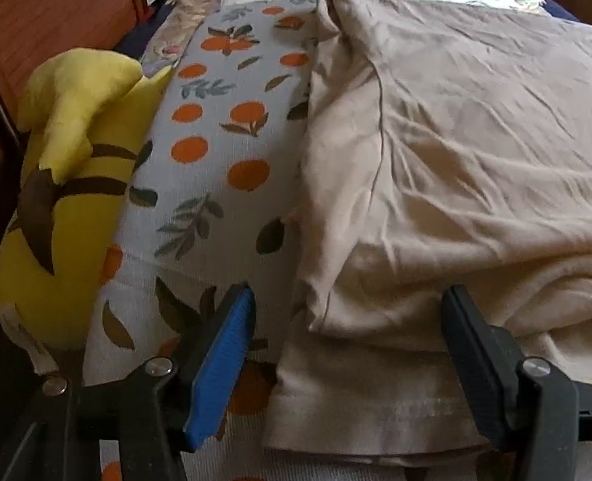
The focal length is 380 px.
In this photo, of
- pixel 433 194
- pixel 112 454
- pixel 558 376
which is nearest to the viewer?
pixel 558 376

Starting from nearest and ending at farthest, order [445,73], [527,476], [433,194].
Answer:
[527,476]
[433,194]
[445,73]

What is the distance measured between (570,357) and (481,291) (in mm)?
45

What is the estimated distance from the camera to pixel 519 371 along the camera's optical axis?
0.233 ft

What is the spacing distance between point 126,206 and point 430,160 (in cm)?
14.1

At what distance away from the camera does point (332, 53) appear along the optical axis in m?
0.222

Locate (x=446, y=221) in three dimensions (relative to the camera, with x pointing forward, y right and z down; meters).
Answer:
(0.126, 0.052, -0.006)

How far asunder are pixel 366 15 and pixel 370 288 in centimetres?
21.8

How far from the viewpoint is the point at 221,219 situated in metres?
0.164

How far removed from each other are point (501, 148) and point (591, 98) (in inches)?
5.14

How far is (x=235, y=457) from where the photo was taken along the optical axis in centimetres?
10.6

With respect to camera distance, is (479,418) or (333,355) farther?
(333,355)

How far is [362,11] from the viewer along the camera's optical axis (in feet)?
0.795

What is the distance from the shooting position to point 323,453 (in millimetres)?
103

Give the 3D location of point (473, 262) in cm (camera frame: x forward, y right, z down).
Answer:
(11.5, 5.7, 0.8)

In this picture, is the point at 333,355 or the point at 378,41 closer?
the point at 333,355

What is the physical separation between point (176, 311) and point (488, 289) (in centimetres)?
11.3

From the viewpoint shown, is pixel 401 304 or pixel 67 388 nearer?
pixel 67 388

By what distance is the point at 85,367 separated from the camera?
0.411 feet

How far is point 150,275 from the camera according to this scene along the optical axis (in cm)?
14.8

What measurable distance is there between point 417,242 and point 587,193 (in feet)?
0.310

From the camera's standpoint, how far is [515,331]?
112 millimetres

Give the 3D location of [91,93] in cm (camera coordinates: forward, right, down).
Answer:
(33.2, -21.8, -14.3)
